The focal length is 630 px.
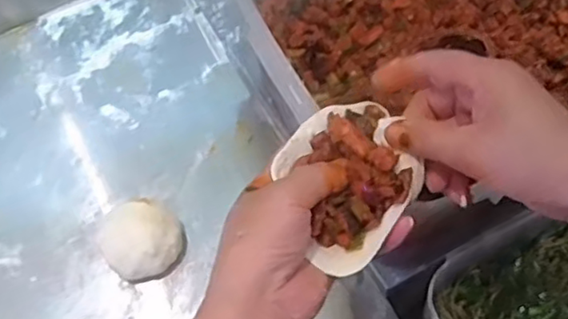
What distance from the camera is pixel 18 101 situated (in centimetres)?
67.9

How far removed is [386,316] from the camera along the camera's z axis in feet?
1.81

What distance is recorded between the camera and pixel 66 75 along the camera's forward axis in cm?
69.0

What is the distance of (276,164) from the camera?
0.37 m

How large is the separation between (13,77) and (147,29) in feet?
0.51

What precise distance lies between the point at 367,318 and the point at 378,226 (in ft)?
0.74

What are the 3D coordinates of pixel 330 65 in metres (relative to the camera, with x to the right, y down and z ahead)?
(0.038, -0.076, 0.516)

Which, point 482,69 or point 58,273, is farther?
point 58,273

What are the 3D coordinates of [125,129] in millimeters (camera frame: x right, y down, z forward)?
(-165, -31, 653)

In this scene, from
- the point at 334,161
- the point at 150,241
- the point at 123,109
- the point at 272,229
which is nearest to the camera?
the point at 272,229

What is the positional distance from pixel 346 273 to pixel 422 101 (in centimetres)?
11.6

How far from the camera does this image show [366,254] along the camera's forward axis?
35.5cm

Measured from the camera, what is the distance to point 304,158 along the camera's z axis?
373 millimetres

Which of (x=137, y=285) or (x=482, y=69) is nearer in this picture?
(x=482, y=69)

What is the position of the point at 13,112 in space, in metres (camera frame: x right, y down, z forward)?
(-0.289, -0.050, 0.672)

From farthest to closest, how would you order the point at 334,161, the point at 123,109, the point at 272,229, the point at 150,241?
the point at 123,109
the point at 150,241
the point at 334,161
the point at 272,229

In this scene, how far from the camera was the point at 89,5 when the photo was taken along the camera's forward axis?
74.5 cm

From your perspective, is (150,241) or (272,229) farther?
(150,241)

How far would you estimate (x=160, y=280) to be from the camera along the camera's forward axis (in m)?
0.57

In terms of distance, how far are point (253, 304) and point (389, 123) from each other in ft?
0.44

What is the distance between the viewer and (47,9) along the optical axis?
73.9 centimetres

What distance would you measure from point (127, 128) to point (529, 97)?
17.07 inches

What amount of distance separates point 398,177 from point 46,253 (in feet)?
1.26
